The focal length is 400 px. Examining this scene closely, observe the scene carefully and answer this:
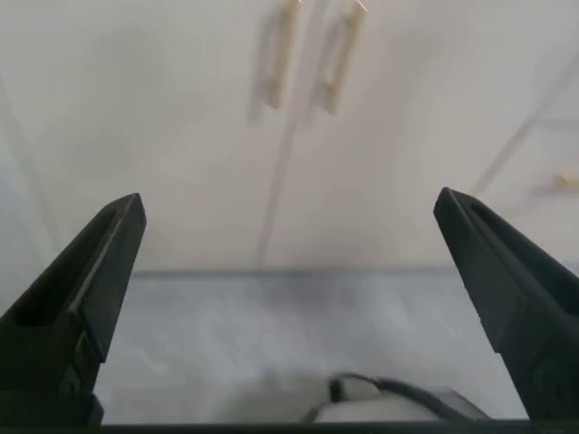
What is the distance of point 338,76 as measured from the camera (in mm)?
546

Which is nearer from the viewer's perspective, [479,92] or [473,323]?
[479,92]

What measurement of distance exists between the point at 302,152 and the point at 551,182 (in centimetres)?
57.0

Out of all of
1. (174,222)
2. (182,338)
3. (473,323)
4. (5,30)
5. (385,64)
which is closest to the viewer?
(5,30)

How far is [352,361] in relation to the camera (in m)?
0.922

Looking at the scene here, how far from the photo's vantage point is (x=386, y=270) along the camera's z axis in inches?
43.49

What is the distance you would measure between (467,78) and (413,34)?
13.1 cm

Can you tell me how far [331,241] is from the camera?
0.881 metres

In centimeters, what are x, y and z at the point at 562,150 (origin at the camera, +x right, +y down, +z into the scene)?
(52.8, -13.0, 78.5)

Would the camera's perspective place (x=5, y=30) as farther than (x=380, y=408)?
No

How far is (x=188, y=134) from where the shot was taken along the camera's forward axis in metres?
0.594

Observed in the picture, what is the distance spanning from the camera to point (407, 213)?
846 millimetres

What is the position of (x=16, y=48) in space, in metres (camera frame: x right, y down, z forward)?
(-0.334, -0.206, 0.455)

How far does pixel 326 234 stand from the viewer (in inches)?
33.76

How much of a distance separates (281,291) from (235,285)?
11.7 cm

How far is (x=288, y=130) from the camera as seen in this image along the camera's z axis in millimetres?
626

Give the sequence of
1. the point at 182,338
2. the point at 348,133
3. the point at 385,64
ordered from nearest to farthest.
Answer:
the point at 385,64, the point at 348,133, the point at 182,338

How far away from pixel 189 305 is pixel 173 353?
0.392 feet

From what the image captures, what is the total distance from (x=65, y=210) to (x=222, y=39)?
414 millimetres

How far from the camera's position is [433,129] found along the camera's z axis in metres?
0.675

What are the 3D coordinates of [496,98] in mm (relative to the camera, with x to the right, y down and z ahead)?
(331, -190, 646)

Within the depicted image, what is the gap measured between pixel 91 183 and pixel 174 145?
0.163 m
